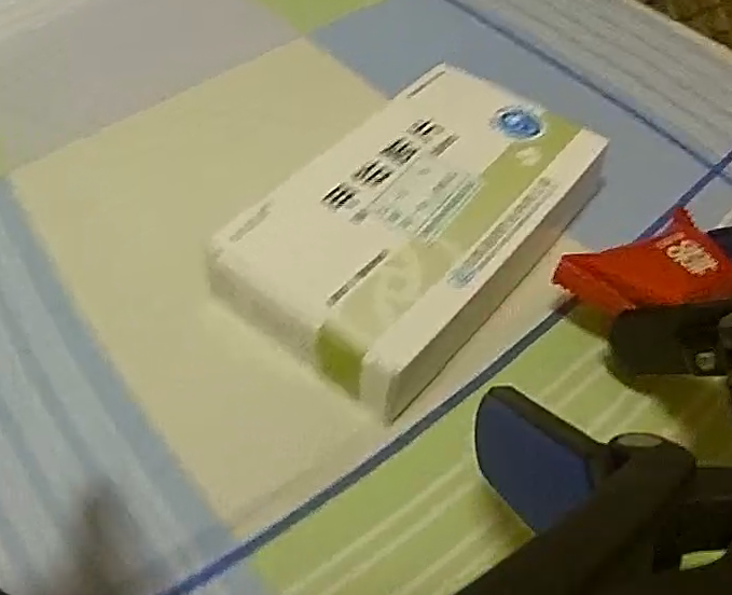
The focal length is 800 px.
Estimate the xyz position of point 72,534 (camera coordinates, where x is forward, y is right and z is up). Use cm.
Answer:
(19.4, -7.4, -6.4)

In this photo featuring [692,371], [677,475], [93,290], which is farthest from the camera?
[93,290]

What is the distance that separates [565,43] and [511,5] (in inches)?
1.50

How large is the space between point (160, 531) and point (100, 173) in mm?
145

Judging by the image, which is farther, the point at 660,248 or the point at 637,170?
the point at 637,170

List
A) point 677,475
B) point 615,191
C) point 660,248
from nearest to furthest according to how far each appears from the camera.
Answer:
point 677,475 < point 660,248 < point 615,191

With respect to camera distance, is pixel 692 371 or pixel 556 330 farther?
pixel 556 330

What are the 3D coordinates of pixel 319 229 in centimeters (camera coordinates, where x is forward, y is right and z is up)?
(23.3, -1.3, 2.0)

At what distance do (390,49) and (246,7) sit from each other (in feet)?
0.26

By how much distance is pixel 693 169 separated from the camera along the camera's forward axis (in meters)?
0.29

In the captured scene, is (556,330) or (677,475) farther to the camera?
(556,330)

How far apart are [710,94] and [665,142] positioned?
4.9cm

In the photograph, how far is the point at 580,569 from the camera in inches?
2.96

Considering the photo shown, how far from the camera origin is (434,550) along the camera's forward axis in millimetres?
199

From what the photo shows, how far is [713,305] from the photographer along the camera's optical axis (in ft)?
0.63

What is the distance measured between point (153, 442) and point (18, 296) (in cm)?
7.3

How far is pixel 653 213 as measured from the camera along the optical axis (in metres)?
0.28

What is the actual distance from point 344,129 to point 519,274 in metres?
0.10

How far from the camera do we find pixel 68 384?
0.23 meters

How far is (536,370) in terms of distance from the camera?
0.771ft

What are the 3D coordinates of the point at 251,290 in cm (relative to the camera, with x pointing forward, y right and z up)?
(22.3, -3.2, 0.2)

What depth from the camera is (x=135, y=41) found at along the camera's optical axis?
0.34 metres

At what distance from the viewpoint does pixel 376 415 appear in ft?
0.73
